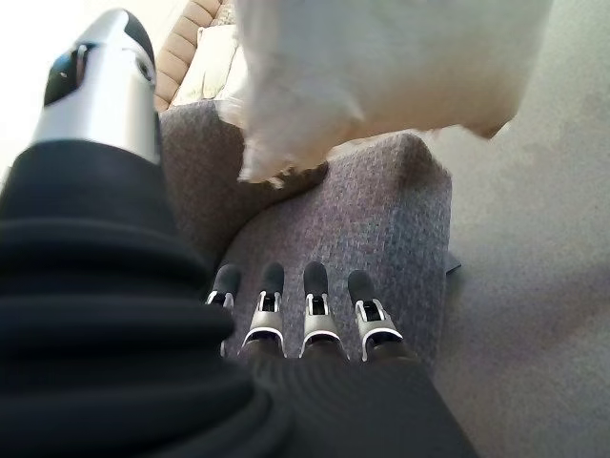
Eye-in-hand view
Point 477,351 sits 23 inches from the camera.
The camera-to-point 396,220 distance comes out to 16 inches.
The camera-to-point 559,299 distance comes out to 21 inches.
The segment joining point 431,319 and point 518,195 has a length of 17 inches.
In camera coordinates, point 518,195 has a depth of 26 inches.
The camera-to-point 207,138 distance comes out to 24 inches.
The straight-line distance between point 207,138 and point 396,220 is 16 inches.
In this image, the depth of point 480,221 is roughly 27 inches.
